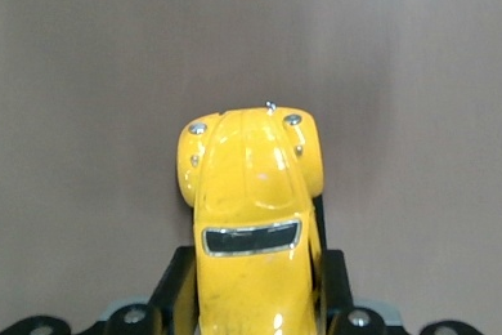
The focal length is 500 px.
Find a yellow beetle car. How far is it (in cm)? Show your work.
Location: (251, 237)
Opposite edges: (197, 259), (320, 248)
Size in the image = √((320 - 197)² + (259 - 248)²) = 123 px
True size ≈ 3.7 cm
Depth = focal length · true size / size in the image = 500 · 3.7 / 123 = 15.0 cm
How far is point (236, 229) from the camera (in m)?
0.146
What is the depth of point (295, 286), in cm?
14.5
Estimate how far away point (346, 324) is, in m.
0.113
